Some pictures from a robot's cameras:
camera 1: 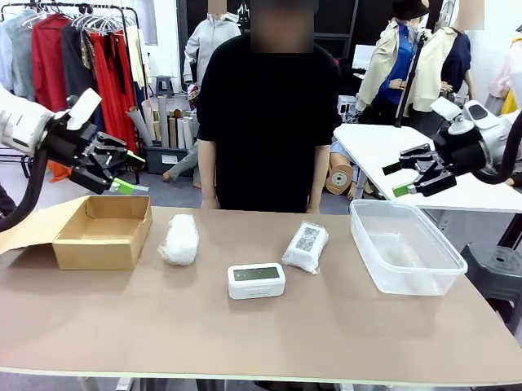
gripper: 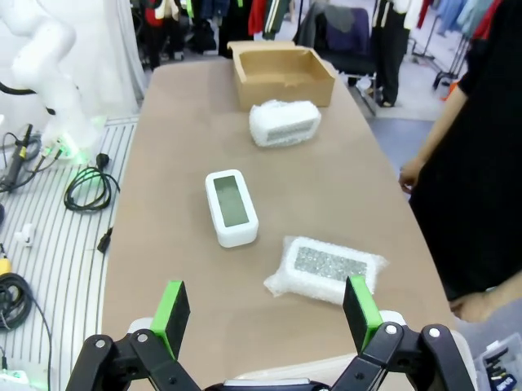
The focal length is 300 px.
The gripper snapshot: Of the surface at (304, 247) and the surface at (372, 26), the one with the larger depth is the surface at (372, 26).
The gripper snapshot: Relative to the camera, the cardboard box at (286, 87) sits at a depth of seventy centimetres.
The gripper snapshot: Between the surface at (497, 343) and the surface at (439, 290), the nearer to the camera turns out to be the surface at (439, 290).
